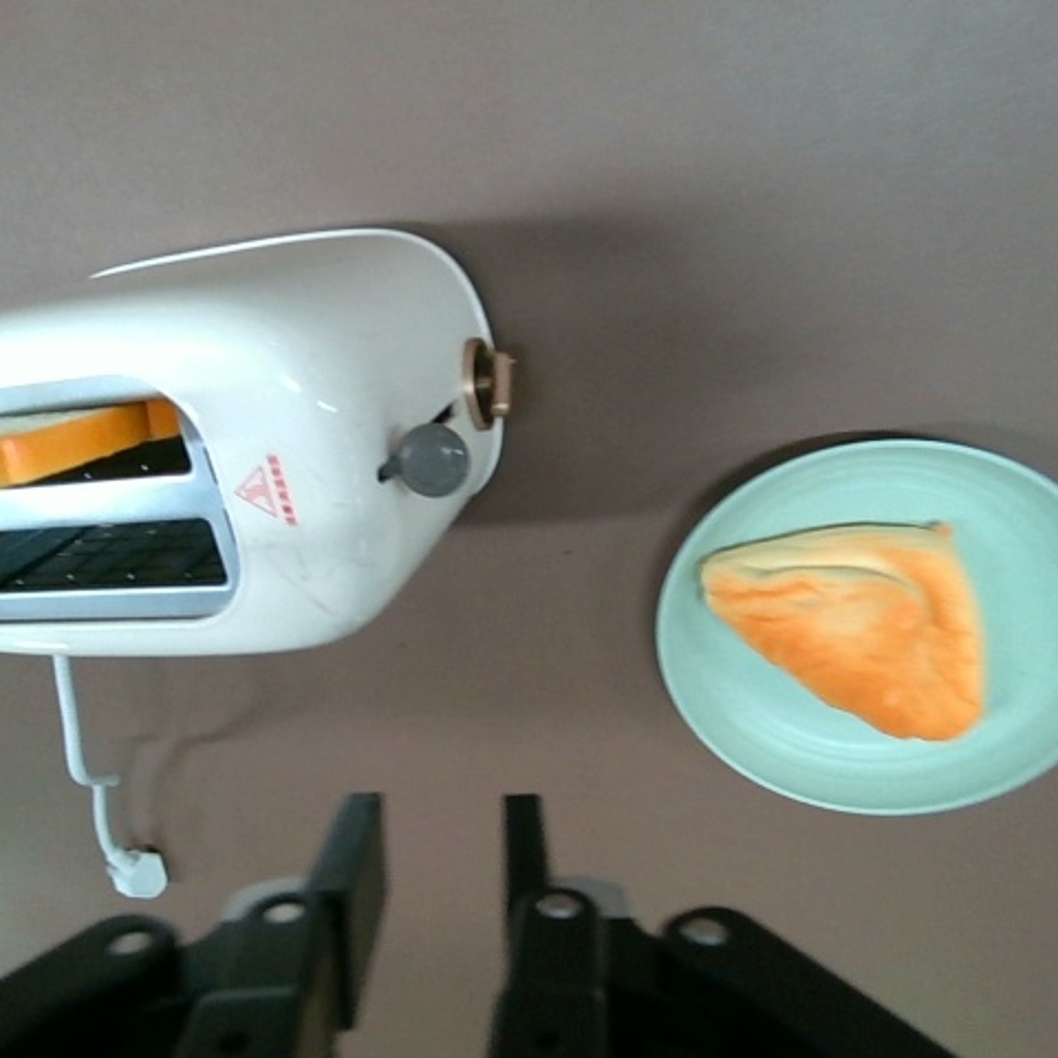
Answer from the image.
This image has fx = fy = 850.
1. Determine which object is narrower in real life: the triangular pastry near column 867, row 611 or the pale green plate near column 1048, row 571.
triangular pastry
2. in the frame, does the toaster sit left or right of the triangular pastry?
left
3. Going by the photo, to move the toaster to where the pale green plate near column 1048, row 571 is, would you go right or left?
right
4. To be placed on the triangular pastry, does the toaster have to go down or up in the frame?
down
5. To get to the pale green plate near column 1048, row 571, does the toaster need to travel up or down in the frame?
down
